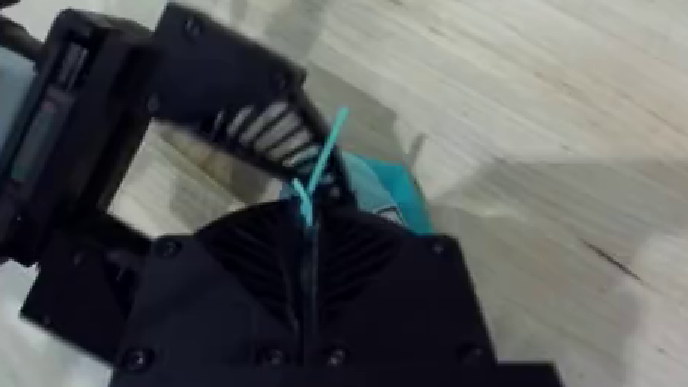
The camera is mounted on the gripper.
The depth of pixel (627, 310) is 28 centimeters.
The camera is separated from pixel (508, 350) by 29 centimeters.
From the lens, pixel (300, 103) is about 19 centimeters away.
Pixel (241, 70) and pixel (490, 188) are 16 centimeters apart.
